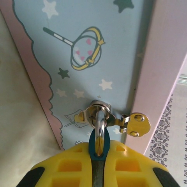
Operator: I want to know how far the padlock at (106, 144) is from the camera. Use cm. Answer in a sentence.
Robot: Measured from the camera, the padlock at (106, 144) is 8.3 centimetres away.
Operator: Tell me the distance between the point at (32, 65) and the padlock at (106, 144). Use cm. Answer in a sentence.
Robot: The segment joining the point at (32, 65) and the padlock at (106, 144) has a length of 6.0 centimetres.
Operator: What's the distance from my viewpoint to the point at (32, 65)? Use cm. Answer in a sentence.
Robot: The point at (32, 65) lies at roughly 8.5 centimetres from the camera.
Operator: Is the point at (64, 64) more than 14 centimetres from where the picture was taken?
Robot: no
